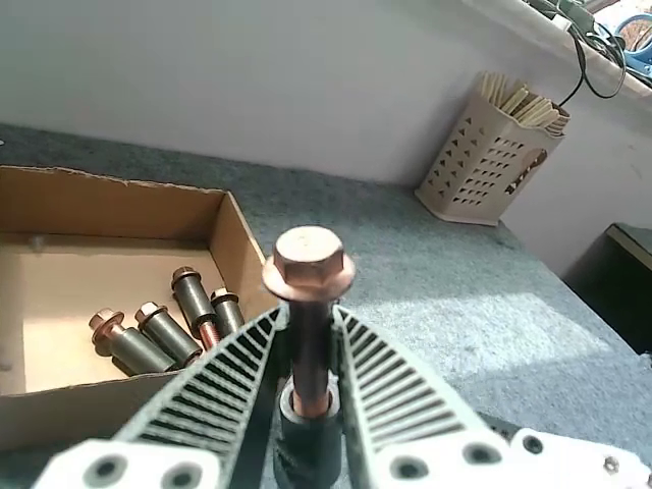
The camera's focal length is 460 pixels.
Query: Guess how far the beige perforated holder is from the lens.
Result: About 53.8 centimetres
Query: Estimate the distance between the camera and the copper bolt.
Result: About 10.5 centimetres
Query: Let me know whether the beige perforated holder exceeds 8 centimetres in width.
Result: Yes
